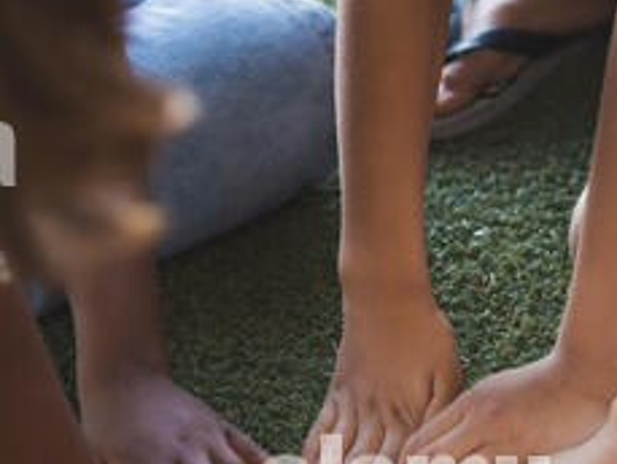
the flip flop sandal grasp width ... 0.1m
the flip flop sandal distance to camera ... 1.3m
